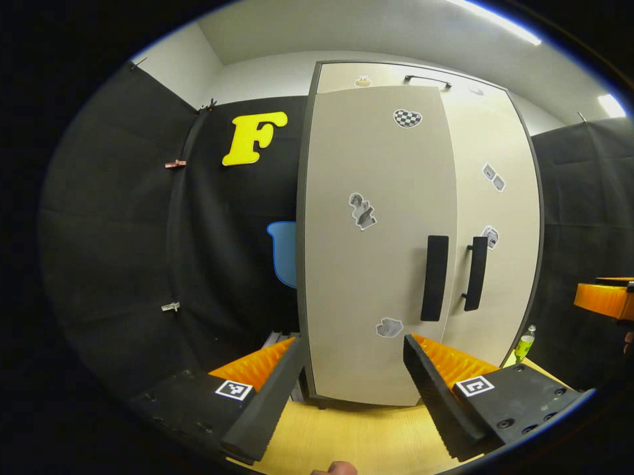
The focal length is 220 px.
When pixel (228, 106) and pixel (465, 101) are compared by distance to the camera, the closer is pixel (465, 101).
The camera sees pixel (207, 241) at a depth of 88 centimetres.
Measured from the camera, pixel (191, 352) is 77 centimetres away.
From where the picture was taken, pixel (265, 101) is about 89 centimetres away.
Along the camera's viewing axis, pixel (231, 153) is 89 centimetres out.
